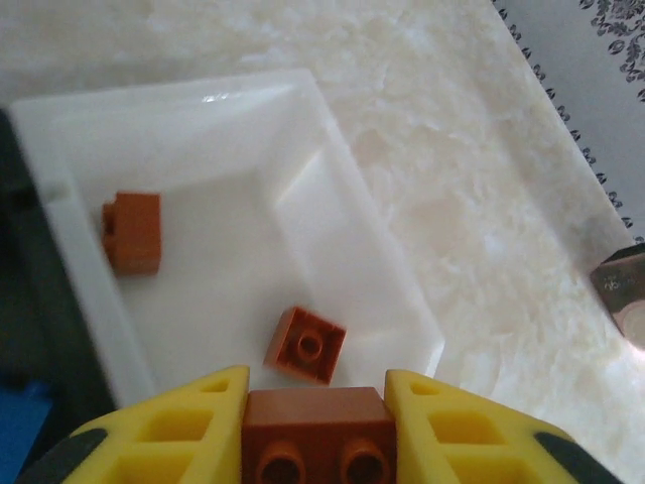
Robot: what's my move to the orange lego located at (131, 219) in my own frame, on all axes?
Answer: left: 3.3 inches / up: 0.2 inches / forward: 3.7 inches
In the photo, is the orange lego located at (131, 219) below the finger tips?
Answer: no
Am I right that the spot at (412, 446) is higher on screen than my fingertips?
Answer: no
